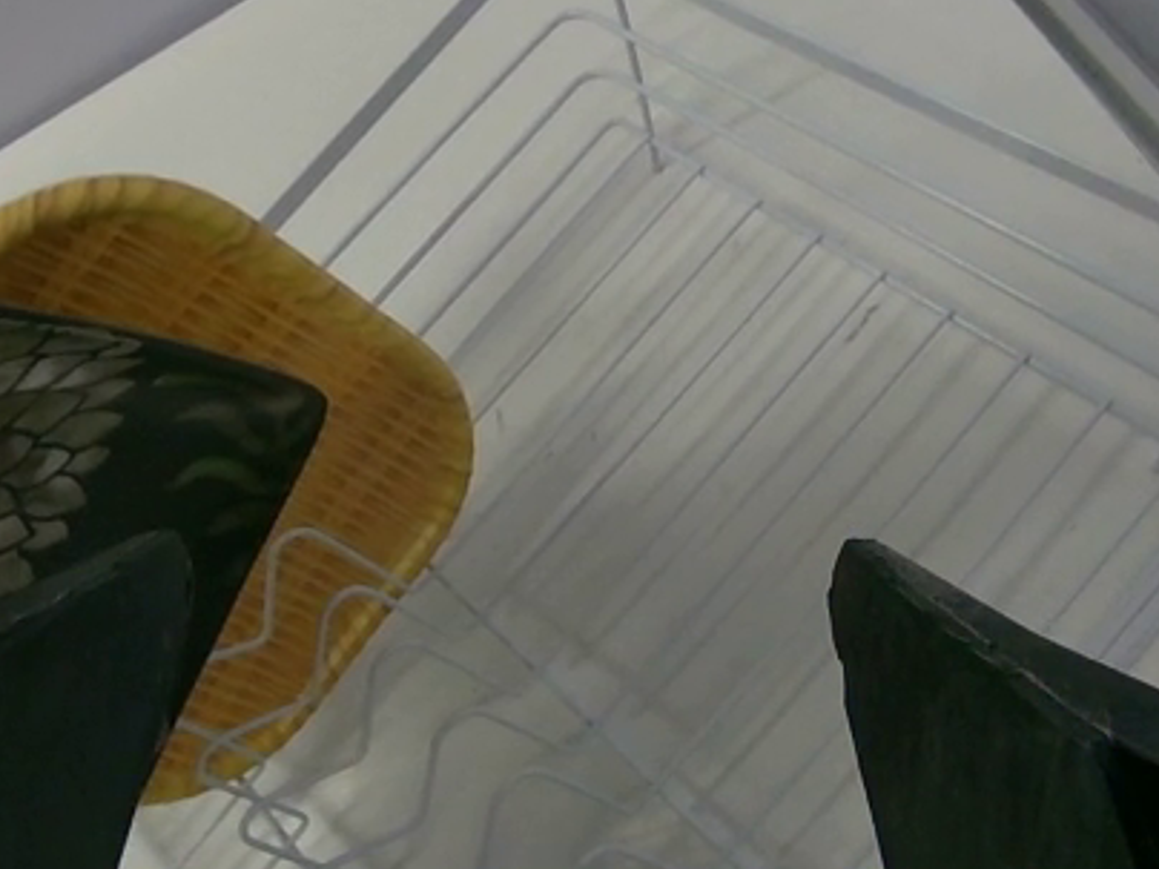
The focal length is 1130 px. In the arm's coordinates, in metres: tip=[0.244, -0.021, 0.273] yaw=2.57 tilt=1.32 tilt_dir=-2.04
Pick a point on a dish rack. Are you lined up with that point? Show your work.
Dish rack: pixel (761, 308)
Going straight down, the gripper lands at: (826, 789)
Error right in the image ≈ -0.008 m
Error up in the image ≈ 0.183 m
Image right, in the arm's axes = (cos(yaw), sin(yaw)) = (cos(2.57), sin(2.57)) = (-0.841, 0.541)
Image up, in the arm's axes = (-sin(yaw), cos(yaw)) = (-0.541, -0.841)
Move = error right × image right + error up × image up = -0.008 × (-0.841, 0.541) + 0.183 × (-0.541, -0.841) = (-0.092, -0.158) m
Goal = tip + move = (0.244, -0.021) + (-0.092, -0.158) = (0.152, -0.179) m
Distance to move = √((-0.092)² + (-0.158)²) = 0.183 m
Lined up (within 0.02 m)? 0.183 ≥ 0.02, so no
